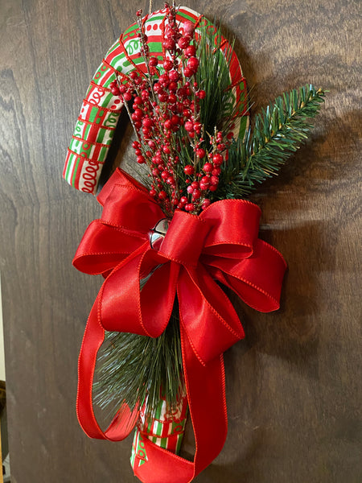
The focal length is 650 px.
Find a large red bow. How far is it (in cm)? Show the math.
Pixel: (153, 304)
Edge pixels: (167, 480), (177, 212)
Apparent size = sqrt((177 - 167)^2 + (480 - 212)^2) = 268 px
Actual size: about 26.5 cm
Distance from the camera = focal length * actual size / apparent size = 650 * 26.5 / 268 = 64.3 cm
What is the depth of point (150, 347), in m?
0.687
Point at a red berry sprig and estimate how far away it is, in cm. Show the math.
Pixel: (171, 120)
Edge pixels: (165, 6), (186, 210)
Apparent size = sqrt((186 - 165)^2 + (210 - 6)^2) = 205 px
Actual size: about 19.9 cm
Distance from the camera = focal length * actual size / apparent size = 650 * 19.9 / 205 = 63.1 cm
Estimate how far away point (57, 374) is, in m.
0.913
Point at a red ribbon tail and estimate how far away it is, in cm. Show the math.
Pixel: (86, 385)
Edge pixels: (100, 289), (107, 439)
Apparent size = sqrt((107 - 100)^2 + (439 - 289)^2) = 150 px
Actual size: about 16.0 cm
Distance from the camera = focal length * actual size / apparent size = 650 * 16.0 / 150 = 69.3 cm
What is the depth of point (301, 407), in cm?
67.0
